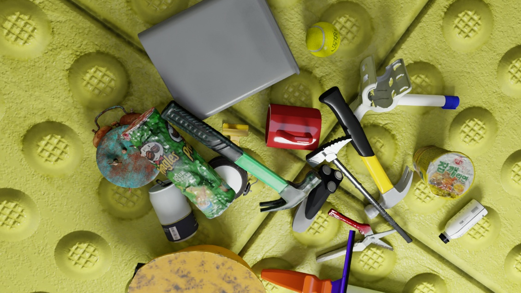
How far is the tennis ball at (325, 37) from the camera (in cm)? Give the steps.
Opposite edges: (323, 21), (323, 57)
Real size across the line of sight ≈ 6.7 cm
Size in pixels = 57 − 21 = 36 px
Focal length ≈ 420 px
Distance = focal length × real size / size in pixels = 420 × 6.7 / 36 = 78.2 cm
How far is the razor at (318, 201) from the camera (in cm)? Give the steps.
Opposite edges: (333, 168), (299, 232)
Real size across the line of sight ≈ 14.9 cm
Size in pixels = √((333 − 299)² + (232 − 168)²) = 72 px
Distance = focal length × real size / size in pixels = 420 × 14.9 / 72 = 86.9 cm
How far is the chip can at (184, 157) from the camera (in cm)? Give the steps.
Opposite edges: (136, 120), (225, 209)
Real size across the line of sight ≈ 22.5 cm
Size in pixels = √((225 − 136)² + (209 − 120)²) = 126 px
Distance = focal length × real size / size in pixels = 420 × 22.5 / 126 = 75.0 cm
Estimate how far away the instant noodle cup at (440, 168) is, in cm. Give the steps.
Opposite edges: (414, 168), (474, 168)
Real size across the line of sight ≈ 12.2 cm
Size in pixels = 474 − 414 = 60 px
Distance = focal length × real size / size in pixels = 420 × 12.2 / 60 = 85.4 cm
